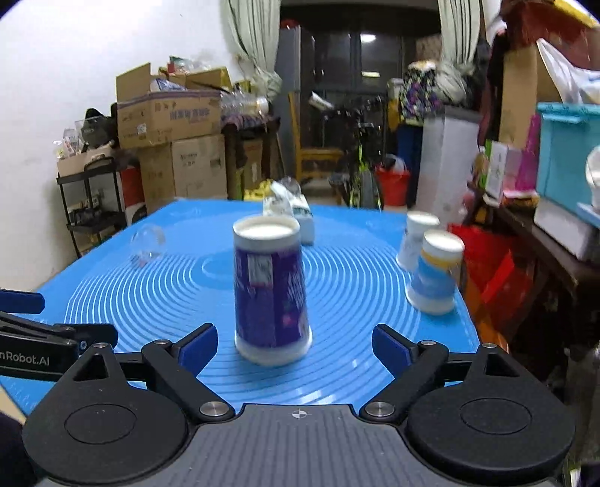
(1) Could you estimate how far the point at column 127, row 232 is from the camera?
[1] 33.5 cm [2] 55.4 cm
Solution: [2]
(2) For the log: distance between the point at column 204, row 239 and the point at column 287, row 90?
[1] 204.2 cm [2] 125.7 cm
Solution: [1]
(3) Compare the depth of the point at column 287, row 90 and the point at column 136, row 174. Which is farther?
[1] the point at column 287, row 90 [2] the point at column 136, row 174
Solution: [1]
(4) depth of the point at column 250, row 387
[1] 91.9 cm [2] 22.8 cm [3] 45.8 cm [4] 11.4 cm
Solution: [2]
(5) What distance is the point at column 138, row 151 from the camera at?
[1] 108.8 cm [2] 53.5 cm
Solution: [1]
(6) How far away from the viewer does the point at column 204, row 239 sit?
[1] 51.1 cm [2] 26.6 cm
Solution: [1]
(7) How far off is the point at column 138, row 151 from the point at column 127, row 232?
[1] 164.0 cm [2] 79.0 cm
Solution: [2]
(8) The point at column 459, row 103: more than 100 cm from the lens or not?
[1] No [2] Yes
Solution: [2]
